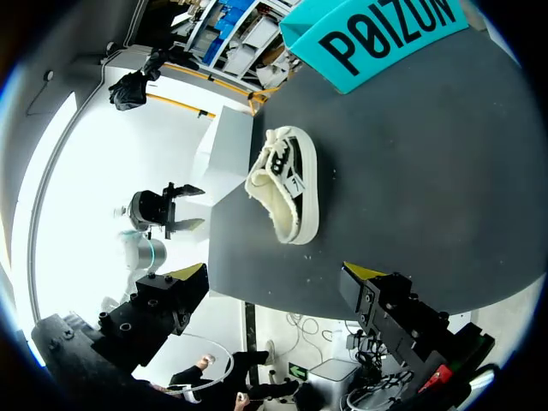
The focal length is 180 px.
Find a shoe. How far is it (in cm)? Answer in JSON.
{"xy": [287, 183], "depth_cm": 30.6}
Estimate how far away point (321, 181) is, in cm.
32.7
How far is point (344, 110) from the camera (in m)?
0.306
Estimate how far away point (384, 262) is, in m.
0.199
